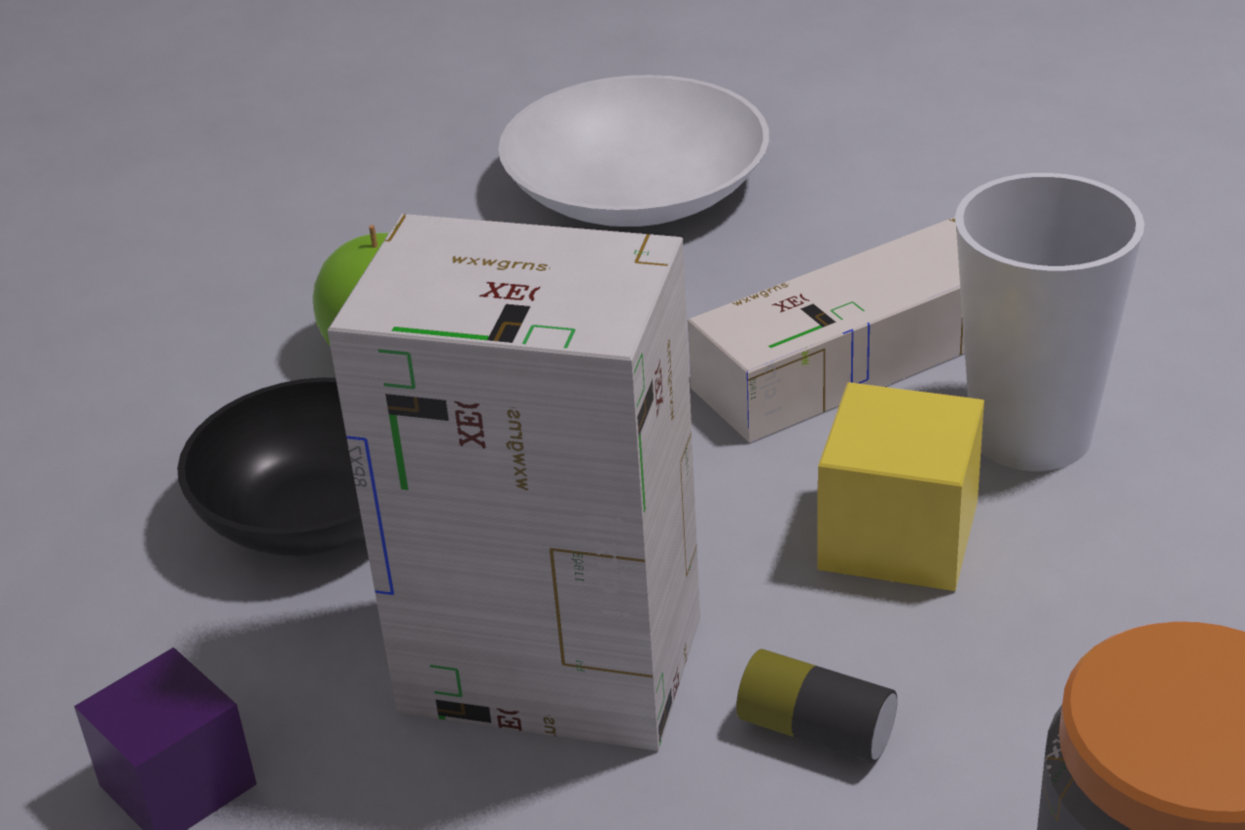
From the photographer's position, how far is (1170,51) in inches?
42.30

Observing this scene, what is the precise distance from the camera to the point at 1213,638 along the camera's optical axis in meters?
0.542

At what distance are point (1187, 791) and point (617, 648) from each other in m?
0.217

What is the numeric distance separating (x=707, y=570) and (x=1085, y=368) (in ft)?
0.546

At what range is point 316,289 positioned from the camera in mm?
858

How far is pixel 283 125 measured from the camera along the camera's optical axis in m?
1.065

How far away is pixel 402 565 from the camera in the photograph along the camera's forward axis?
2.166 ft

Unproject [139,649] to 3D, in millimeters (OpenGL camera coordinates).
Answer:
(-183, -89, -743)

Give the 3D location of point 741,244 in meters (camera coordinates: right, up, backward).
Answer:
(0.057, 0.082, -0.944)

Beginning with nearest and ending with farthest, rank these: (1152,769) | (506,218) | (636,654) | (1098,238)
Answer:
(1152,769) < (636,654) < (1098,238) < (506,218)

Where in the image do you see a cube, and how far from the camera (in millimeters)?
(899, 485), 718 millimeters

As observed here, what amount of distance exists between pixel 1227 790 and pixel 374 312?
0.939ft

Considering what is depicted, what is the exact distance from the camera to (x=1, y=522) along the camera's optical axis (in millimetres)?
808

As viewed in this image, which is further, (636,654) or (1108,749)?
(636,654)

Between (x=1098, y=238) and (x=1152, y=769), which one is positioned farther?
(x=1098, y=238)

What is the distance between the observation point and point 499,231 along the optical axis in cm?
64.4

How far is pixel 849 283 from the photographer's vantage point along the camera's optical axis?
2.771 feet

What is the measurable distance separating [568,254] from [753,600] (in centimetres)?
18.0

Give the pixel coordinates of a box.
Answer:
[525, 472]
